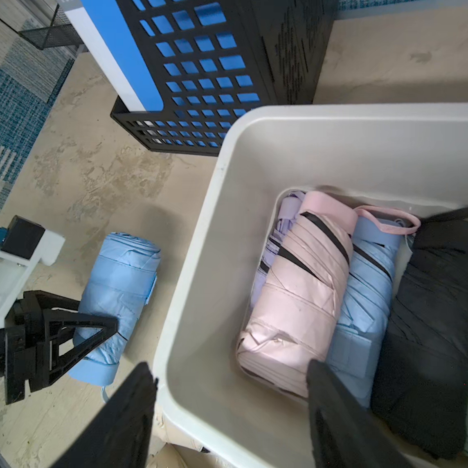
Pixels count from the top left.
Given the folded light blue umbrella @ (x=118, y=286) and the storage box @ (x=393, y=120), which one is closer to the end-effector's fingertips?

storage box

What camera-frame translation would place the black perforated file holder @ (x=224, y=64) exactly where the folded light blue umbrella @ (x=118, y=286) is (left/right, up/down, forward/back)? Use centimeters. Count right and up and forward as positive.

[-12.2, -19.6, 7.4]

